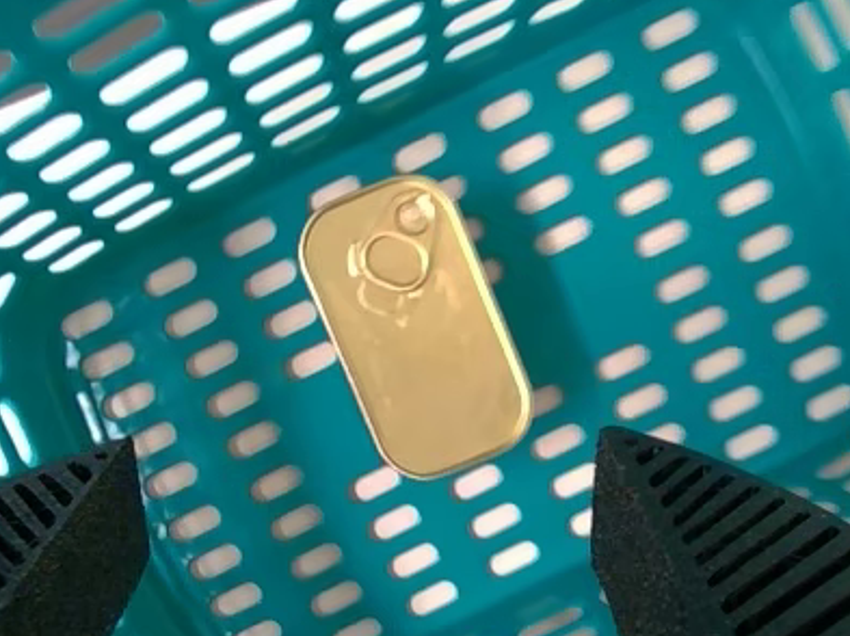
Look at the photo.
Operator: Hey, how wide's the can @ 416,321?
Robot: Just about 5.7 centimetres.
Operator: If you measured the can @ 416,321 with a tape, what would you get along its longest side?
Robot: Probably 10.1 centimetres.
